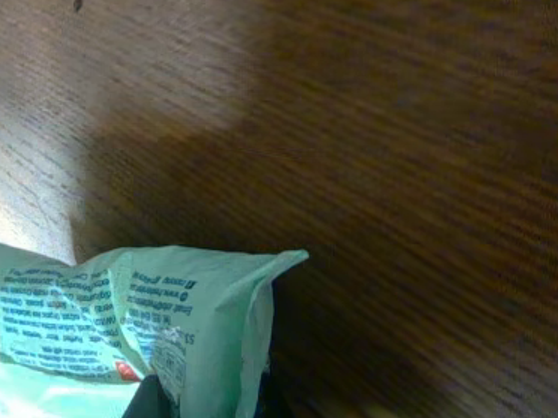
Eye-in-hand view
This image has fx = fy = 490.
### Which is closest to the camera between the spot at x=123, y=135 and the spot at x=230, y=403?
The spot at x=230, y=403

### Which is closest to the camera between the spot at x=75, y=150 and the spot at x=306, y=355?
The spot at x=306, y=355

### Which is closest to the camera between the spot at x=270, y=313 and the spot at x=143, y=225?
The spot at x=270, y=313

